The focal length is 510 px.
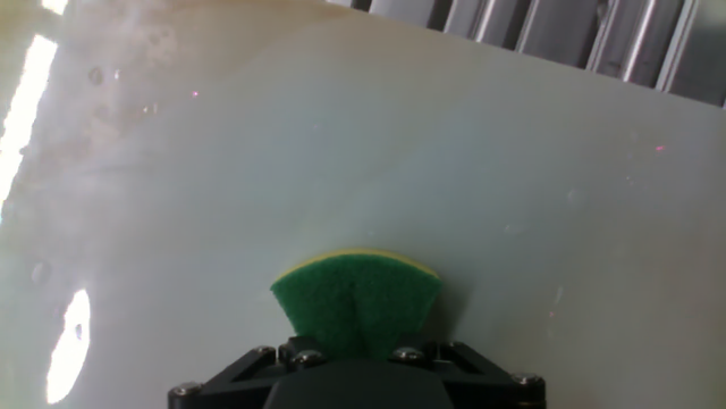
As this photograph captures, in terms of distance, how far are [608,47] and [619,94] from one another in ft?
0.083

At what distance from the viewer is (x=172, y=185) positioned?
0.261 m

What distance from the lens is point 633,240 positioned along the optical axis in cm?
27.0

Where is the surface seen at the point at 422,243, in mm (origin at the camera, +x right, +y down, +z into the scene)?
(29, 23, 267)

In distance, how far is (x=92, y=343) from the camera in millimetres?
263

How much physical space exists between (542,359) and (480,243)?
0.229 feet

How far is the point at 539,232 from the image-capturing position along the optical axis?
0.880 feet

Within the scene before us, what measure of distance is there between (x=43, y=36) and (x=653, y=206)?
0.322 m

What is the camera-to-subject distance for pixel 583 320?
0.271 metres

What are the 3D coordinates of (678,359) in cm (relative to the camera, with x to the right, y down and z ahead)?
(16.6, 8.5, 27.3)

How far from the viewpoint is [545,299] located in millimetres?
270

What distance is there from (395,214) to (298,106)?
0.074m

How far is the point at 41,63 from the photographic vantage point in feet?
0.839

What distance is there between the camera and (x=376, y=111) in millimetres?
263

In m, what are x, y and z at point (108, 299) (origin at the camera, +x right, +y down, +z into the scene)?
(-0.131, 0.051, 0.262)

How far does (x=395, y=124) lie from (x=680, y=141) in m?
0.149

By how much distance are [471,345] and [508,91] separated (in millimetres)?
134

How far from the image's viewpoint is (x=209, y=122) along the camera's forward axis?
26.1cm
